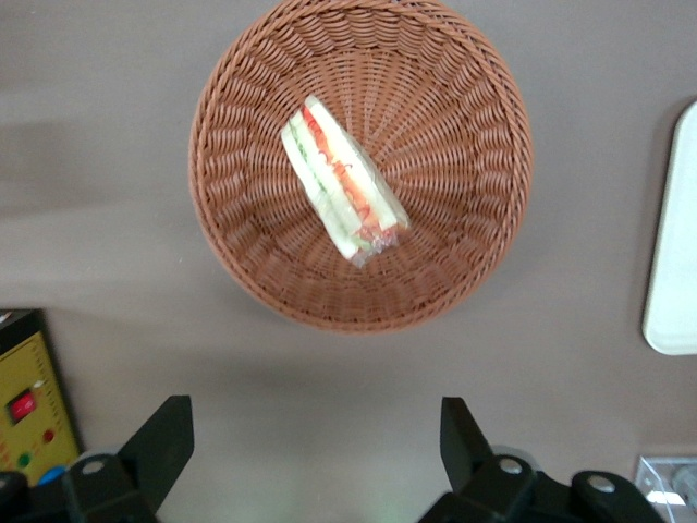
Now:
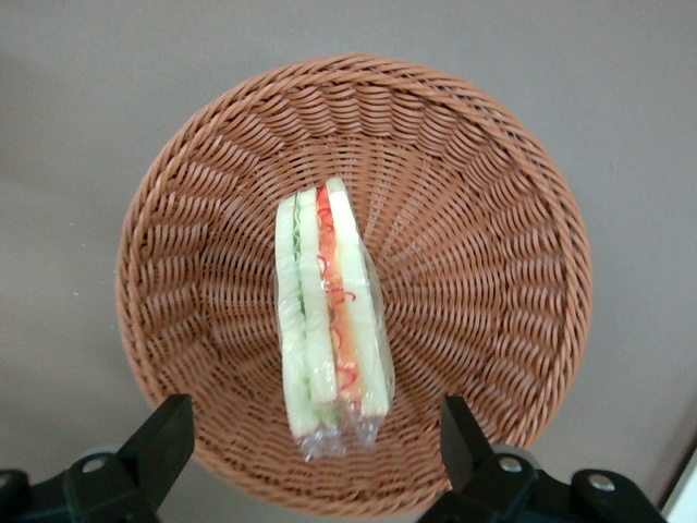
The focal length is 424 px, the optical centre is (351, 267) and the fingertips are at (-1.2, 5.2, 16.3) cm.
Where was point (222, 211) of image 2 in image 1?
[247, 158]
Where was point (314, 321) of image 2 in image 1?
[331, 190]
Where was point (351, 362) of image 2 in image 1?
[363, 203]
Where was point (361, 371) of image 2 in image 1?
[370, 204]
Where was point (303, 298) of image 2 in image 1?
[320, 181]
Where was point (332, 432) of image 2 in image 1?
[368, 247]
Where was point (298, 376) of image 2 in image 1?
[336, 225]
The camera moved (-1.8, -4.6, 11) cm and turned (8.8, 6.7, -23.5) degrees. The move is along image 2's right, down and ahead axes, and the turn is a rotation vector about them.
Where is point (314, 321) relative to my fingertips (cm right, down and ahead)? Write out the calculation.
Match in image 1: (331, 190)
Lens distortion: small
With the camera's turn undone = (331, 190) rotated by (-8.8, -6.7, 23.5) degrees = (302, 242)
Disparity in y = 242 - 321 = -79 px
Pixels from centre = 242 - 267 = -25 px
Depth = (focal length * move down - pixels from centre * move ahead) / disparity = (424 * (-4.6) - (-25) * 11) / (-79) = (-1950.4 - (-275)) / (-79) = -1675.4 / (-79) = 21.2 cm
Right of the camera = (x - centre x) * depth / focal length = (314 - 351) * 21.2 / 424 = -1.8 cm
Down from the camera = (y - centre y) * depth / focal length = (321 - 267) * 21.2 / 424 = 2.7 cm
Offset = (right, down, depth) - fingertips = (-1.8, 2.7, 21.2) - (-1.2, 5.2, 16.3) = (-0.6, -2.5, 4.9) cm
Between the fingers? no
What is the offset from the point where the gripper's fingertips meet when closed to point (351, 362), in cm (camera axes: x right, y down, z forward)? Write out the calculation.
Match in image 1: (363, 203)
Lens distortion: small
With the camera's turn undone = (363, 203) rotated by (-8.8, -6.7, 23.5) degrees = (326, 267)
Disparity in y = 267 - 362 = -95 px
Pixels from centre = 267 - 267 = 0 px
Depth = (focal length * move down - pixels from centre * move ahead) / disparity = (424 * (-4.6) - 0 * 11) / (-95) = (-1950.4 - 0) / (-95) = -1950.4 / (-95) = 20.5 cm
Right of the camera = (x - centre x) * depth / focal length = (351 - 351) * 20.5 / 424 = 0.0 cm
Down from the camera = (y - centre y) * depth / focal length = (362 - 267) * 20.5 / 424 = 4.6 cm
Offset = (right, down, depth) - fingertips = (0.0, 4.6, 20.5) - (-1.2, 5.2, 16.3) = (1.2, -0.6, 4.2) cm
Between the fingers? no
